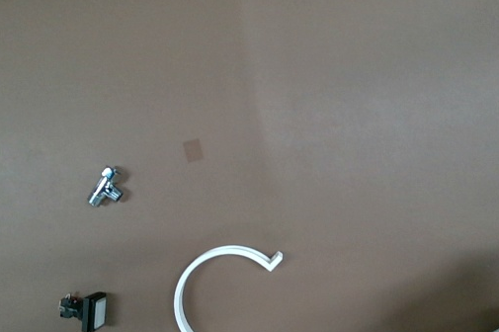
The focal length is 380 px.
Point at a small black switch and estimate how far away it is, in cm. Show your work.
Pixel: (91, 312)
Edge pixels: (59, 312), (106, 312)
Size in the image = 106 - 59 = 47 px
Actual size: about 6.7 cm
Distance = focal length * actual size / size in the image = 380 * 6.7 / 47 = 54.2 cm
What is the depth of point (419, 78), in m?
0.537
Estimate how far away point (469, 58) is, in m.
0.535
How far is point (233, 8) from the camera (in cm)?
53.1
